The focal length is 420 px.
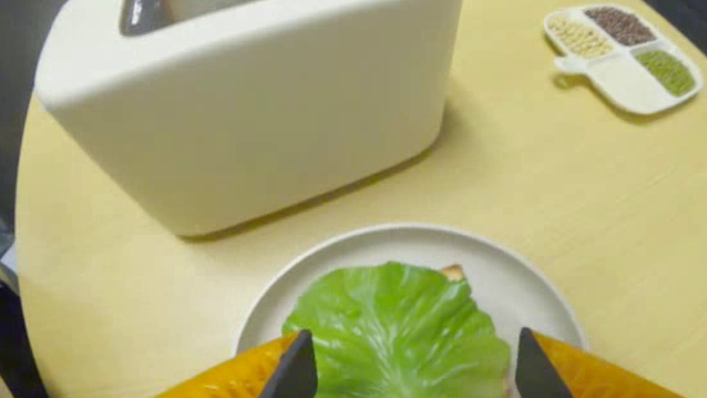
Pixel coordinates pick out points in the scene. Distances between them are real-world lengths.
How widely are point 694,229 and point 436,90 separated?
0.244m

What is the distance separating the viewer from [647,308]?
0.230 metres

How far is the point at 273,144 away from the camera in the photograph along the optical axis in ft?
0.715

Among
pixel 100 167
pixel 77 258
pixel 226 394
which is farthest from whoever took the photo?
pixel 77 258

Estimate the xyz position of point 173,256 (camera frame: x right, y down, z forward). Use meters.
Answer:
(-0.130, 0.047, 0.280)

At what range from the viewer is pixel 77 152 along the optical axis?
0.336m

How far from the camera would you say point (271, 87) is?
7.04 inches

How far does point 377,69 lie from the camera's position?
0.195 m

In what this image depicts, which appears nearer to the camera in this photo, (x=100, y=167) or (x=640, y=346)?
(x=100, y=167)

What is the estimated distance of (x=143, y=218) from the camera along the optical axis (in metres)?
0.296

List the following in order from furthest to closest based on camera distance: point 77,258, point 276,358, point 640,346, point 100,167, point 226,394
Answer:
point 77,258 → point 640,346 → point 100,167 → point 276,358 → point 226,394

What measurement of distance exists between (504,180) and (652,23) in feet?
1.172

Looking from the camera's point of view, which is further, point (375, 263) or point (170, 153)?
point (375, 263)

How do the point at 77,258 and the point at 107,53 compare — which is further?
the point at 77,258

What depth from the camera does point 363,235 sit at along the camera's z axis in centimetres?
23.9

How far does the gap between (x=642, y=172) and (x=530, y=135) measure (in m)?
0.102

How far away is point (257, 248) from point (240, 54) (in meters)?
0.162

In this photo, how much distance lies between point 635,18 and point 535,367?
465 mm

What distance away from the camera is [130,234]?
0.953 feet

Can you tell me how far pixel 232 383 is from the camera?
0.361 feet

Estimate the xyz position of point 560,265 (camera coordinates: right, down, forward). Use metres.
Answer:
(0.136, 0.053, 0.254)

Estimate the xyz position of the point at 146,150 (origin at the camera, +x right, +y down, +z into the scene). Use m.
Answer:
(-0.100, -0.024, 0.184)

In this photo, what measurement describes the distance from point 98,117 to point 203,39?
0.060 m
